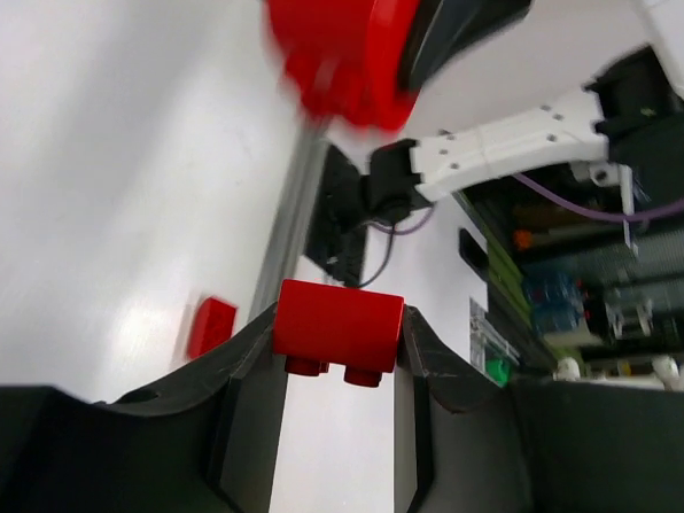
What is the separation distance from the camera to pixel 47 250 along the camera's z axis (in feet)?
1.093

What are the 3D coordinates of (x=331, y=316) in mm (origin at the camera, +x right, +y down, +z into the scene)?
(-3, 15, 113)

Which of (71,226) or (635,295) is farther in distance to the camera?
(635,295)

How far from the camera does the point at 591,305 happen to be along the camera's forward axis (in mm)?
4050

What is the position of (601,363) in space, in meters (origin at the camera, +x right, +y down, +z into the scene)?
(2.702, 1.109, 4.571)

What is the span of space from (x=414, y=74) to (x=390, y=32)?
0.056 ft

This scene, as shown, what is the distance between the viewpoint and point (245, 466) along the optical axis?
8.8 centimetres

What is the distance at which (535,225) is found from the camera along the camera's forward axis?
4.011 metres

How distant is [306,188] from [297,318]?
1.645 ft

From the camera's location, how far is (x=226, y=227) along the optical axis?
0.475 m

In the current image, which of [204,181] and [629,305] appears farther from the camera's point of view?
[629,305]

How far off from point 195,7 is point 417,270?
0.512 m

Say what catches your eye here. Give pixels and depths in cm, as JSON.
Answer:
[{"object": "red lego", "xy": [337, 327], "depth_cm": 11.2}]

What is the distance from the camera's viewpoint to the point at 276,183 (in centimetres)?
55.7

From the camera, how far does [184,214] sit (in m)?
0.437

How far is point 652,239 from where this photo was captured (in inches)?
141.98

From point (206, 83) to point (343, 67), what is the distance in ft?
1.400

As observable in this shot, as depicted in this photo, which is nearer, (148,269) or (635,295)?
(148,269)
